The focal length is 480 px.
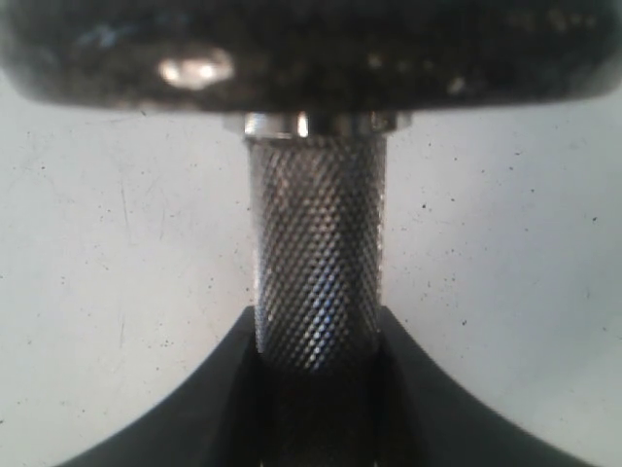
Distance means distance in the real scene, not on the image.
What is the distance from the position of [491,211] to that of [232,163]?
0.306 ft

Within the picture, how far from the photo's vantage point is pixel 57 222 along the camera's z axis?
16.9 cm

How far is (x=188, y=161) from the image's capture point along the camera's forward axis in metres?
0.170

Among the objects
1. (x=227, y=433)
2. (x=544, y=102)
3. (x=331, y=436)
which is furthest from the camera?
(x=544, y=102)

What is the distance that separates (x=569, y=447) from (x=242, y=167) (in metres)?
0.149

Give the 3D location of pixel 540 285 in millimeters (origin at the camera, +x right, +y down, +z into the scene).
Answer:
(81, 26, 169)

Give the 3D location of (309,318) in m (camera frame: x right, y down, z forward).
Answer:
(0.000, 0.019, 0.084)

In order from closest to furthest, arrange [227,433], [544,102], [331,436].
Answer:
[227,433] → [331,436] → [544,102]

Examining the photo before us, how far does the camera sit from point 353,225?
0.267 ft

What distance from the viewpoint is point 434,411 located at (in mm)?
73

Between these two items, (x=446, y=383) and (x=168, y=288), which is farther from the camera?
(x=168, y=288)

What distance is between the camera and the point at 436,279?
0.555ft

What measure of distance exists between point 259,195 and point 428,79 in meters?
0.035

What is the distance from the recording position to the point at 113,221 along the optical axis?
0.169 meters

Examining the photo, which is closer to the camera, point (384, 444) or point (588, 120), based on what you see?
point (384, 444)

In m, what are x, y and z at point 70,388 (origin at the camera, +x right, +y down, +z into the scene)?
(-0.082, 0.061, 0.167)

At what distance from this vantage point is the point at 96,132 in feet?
0.556

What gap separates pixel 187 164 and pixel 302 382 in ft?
0.344

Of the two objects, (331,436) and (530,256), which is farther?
(530,256)

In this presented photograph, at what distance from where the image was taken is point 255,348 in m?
0.094

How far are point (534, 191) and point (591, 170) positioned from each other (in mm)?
21

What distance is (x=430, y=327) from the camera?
16.8cm

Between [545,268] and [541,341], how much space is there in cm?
2.5
